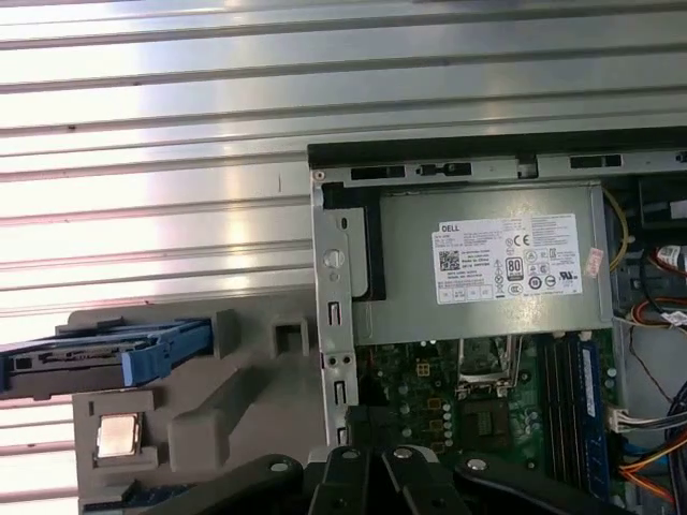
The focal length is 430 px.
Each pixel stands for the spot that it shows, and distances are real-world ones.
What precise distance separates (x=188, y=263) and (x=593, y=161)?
0.315 meters

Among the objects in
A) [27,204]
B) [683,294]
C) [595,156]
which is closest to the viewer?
[595,156]

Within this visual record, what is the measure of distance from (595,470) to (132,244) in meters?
0.435

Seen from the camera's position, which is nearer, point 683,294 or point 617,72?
point 683,294

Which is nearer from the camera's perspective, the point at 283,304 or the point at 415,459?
the point at 415,459

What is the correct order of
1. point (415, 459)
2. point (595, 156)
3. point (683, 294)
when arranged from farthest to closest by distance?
point (683, 294) → point (595, 156) → point (415, 459)

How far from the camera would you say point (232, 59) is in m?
0.388

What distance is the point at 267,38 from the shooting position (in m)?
0.389

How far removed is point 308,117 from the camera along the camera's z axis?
38.7cm

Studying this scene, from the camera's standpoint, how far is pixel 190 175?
382 millimetres

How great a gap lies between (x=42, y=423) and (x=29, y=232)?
0.555 feet

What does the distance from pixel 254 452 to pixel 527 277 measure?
0.890 feet

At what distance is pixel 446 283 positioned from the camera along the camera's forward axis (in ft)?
0.725

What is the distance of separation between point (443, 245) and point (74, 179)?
1.115 ft

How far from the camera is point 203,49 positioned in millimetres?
388

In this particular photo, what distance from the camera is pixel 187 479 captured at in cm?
36.0

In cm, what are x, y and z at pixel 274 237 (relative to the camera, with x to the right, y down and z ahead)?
(-5.9, -2.2, 38.0)

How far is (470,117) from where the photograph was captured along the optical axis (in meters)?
0.390

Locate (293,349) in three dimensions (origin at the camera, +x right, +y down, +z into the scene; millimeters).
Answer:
(-40, 74, 363)

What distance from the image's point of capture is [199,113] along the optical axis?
38.5 cm

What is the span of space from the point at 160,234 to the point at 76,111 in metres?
0.138

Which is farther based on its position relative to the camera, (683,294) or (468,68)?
(468,68)

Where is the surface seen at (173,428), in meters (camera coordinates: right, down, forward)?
(-0.091, 0.090, 0.229)
